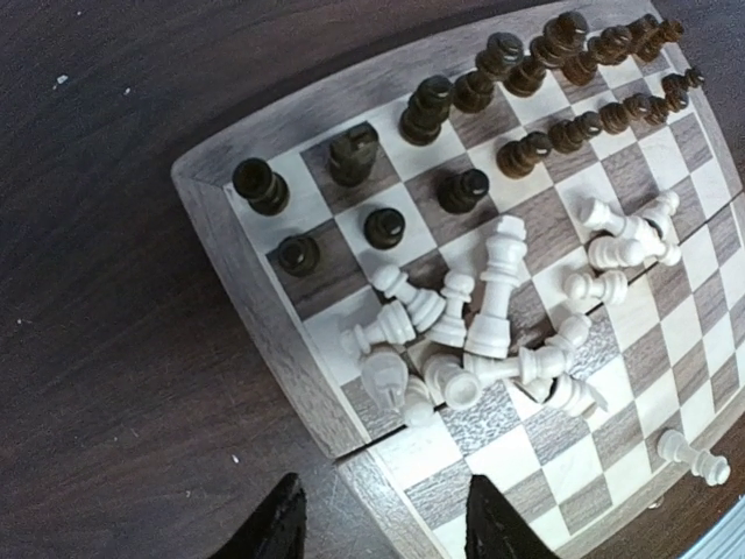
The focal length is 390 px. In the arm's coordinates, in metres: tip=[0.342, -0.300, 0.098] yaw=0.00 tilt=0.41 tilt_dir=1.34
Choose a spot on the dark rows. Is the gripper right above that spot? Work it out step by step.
Dark rows: at (466, 188)
Spot straight below the gripper: (371, 416)
Gap right in the picture ≈ 0.030 m
Gap up in the picture ≈ 0.088 m
Picture right, in the arm's axes = (cos(yaw), sin(yaw)) = (cos(0.00), sin(0.00)) = (1.000, 0.000)
Picture up, in the arm's axes = (-sin(yaw), cos(yaw)) = (0.000, 1.000)
Move = gap right · picture right + gap up · picture up = 0.030 · (1.000, 0.000) + 0.088 · (0.000, 1.000) = (0.030, 0.088) m
New position = tip + move = (0.342, -0.300) + (0.030, 0.088) = (0.372, -0.212) m
Distance to move = √(0.030² + 0.088²) = 0.093 m
Lined up (within 0.02 m)? 0.093 ≥ 0.02, so no
